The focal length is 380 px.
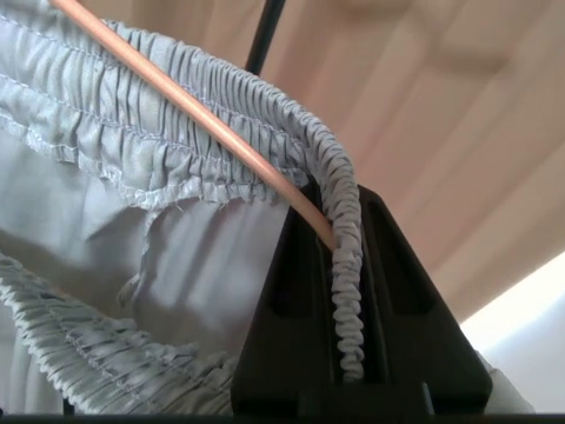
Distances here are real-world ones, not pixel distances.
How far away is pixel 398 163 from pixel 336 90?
21.1cm

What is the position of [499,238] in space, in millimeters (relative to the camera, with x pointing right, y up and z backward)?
(473, -58, -799)

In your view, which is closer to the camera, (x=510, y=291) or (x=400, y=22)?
(x=400, y=22)

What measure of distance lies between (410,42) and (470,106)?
16.6cm

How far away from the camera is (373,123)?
729mm

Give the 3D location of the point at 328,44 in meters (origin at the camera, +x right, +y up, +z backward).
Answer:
(0.076, 0.271, -0.613)

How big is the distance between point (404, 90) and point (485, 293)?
1.867 feet

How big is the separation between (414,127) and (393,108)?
0.204 ft

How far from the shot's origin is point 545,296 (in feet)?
2.602

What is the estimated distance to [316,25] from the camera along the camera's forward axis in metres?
0.591

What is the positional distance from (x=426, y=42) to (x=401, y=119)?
0.479 ft

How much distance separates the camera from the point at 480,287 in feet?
2.976

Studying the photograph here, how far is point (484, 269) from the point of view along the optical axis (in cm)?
86.7

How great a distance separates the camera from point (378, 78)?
25.98 inches

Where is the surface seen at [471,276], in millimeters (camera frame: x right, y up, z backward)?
(456, -155, -891)

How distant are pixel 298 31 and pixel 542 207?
58.1cm

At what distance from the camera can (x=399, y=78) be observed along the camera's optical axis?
657mm

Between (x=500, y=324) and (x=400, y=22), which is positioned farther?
(x=500, y=324)

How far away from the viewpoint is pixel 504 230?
78.3 cm

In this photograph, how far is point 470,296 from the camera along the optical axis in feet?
3.057
